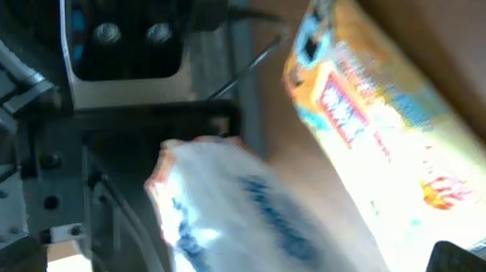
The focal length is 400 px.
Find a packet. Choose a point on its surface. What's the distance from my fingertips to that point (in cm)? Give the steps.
Where the fingertips would meet: at (233, 260), depth ≈ 9.5 cm
Packet: at (435, 190), depth ≈ 23.7 cm
Ahead = object depth - fingertip depth = 23.7 - 9.5 = 14.2 cm
Right of the fingertips ≈ 12.0 cm
Down from the fingertips ≈ 1.1 cm
Total distance = √(ahead² + right² + down²) = √(14.2² + 12.0² + 1.1²) = 18.6 cm
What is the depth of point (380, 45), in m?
0.266
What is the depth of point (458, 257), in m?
0.083
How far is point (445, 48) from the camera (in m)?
0.233
